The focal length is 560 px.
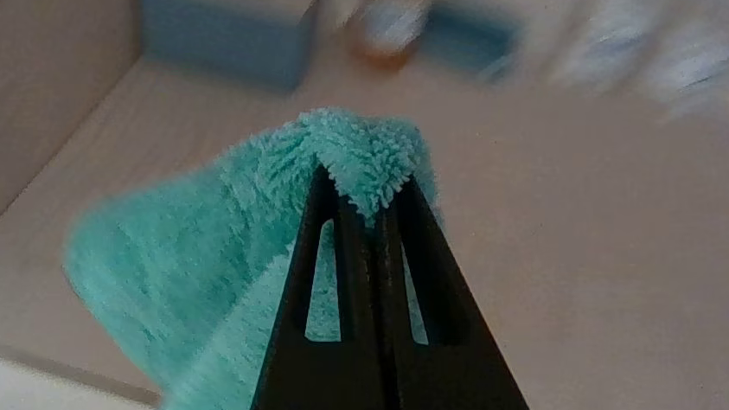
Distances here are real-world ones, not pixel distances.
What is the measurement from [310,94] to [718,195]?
41.5 cm

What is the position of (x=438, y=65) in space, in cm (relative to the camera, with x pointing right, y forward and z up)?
(8.2, 64.2, 15.8)

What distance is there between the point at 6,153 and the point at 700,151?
2.188 feet

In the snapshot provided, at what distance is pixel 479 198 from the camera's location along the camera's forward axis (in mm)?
502

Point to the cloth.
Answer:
[189,265]

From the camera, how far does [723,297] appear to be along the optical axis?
486 millimetres

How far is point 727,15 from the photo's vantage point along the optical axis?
1.914 ft

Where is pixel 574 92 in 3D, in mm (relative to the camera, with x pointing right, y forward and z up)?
(238, 663, 129)

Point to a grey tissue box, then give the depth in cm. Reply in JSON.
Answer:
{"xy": [227, 19], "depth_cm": 49.3}

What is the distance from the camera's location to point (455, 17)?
2.127 feet

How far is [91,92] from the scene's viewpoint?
1.503 feet

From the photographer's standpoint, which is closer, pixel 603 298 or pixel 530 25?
pixel 603 298

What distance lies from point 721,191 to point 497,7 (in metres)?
0.302

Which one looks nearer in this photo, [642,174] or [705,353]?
[705,353]

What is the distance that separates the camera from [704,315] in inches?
18.31

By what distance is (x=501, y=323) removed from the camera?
1.358ft

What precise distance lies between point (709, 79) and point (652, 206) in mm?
181

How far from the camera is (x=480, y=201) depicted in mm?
500

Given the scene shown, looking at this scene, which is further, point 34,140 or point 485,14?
point 485,14
